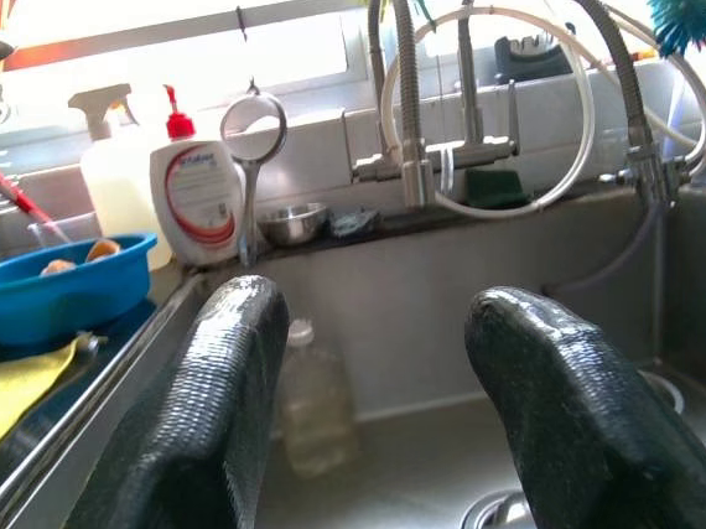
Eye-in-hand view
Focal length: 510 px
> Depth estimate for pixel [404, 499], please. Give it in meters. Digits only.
0.475
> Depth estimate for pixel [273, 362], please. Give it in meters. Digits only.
0.092
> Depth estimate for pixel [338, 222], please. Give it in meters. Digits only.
0.550
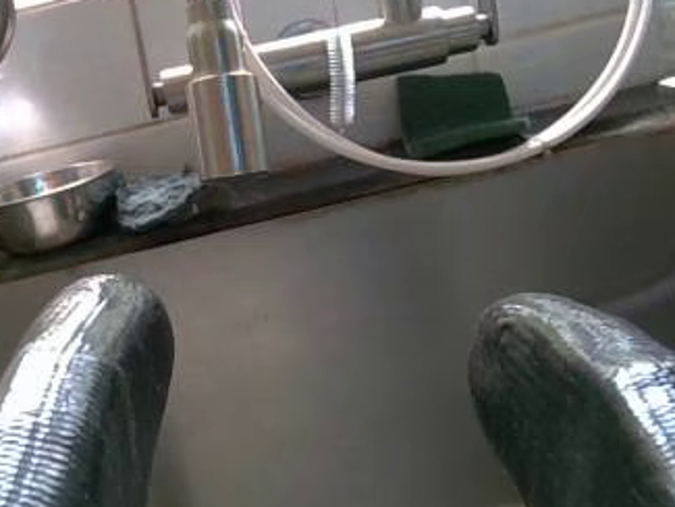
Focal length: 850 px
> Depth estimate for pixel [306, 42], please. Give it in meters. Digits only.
0.436
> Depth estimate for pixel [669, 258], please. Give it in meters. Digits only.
0.490
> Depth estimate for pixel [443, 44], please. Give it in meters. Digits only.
0.452
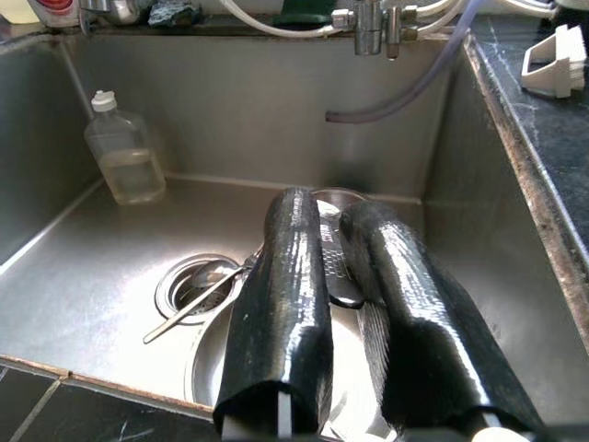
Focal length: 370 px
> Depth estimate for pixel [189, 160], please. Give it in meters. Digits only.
0.580
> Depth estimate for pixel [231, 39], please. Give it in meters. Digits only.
0.447
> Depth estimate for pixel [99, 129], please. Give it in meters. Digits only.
0.489
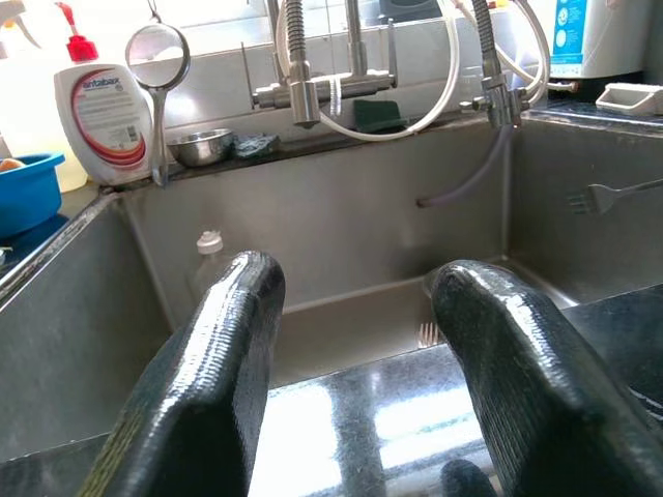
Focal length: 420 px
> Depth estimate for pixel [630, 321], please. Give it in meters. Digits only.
0.139
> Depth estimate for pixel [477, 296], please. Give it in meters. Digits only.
0.081
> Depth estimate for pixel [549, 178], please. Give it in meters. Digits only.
0.515
